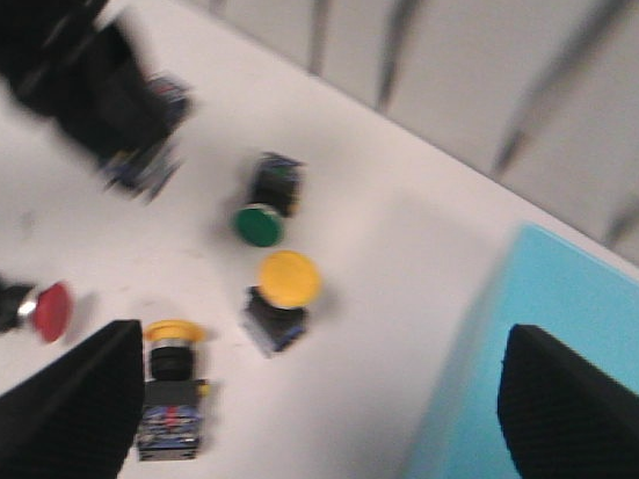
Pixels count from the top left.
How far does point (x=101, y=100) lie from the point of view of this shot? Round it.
24 cm

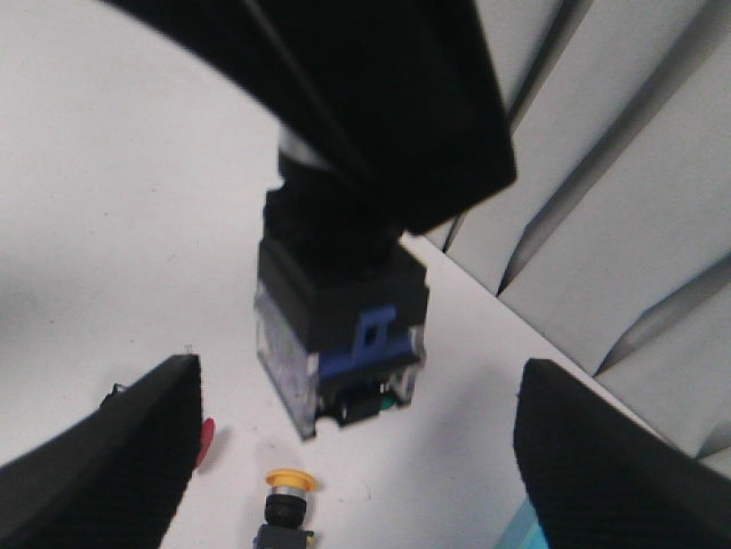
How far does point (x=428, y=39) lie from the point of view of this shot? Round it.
9 cm

